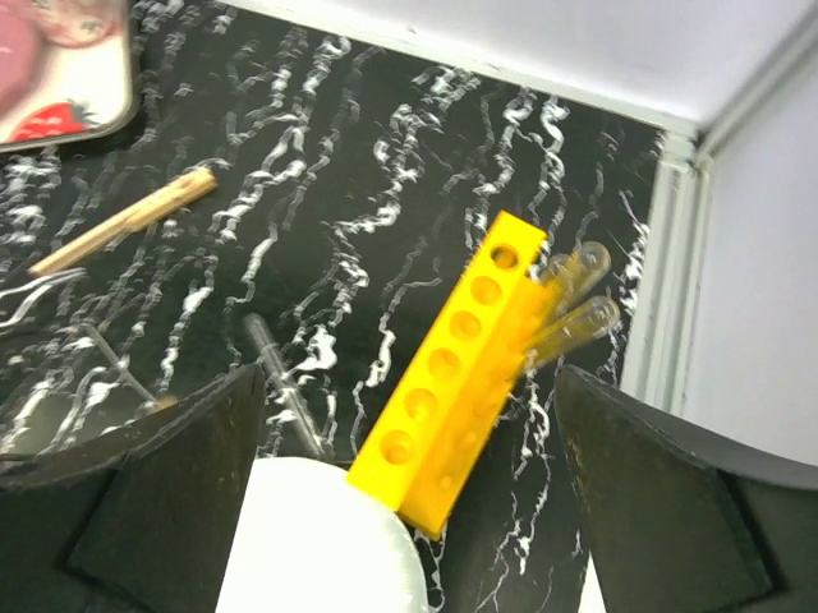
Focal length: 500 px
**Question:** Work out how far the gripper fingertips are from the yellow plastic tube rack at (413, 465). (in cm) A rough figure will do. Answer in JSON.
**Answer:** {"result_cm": 19}

